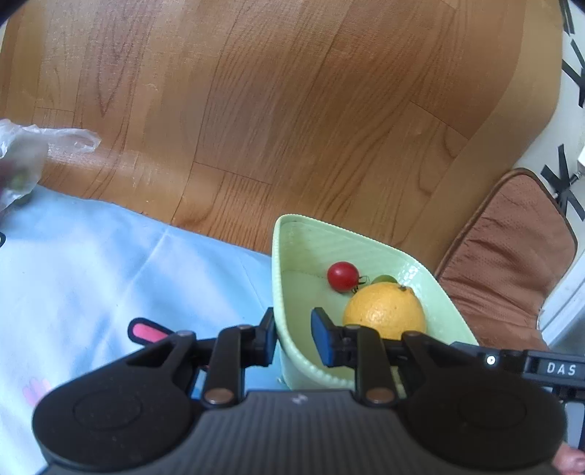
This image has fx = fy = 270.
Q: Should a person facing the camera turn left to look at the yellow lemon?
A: yes
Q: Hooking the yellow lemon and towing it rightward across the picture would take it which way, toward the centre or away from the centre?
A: away from the centre
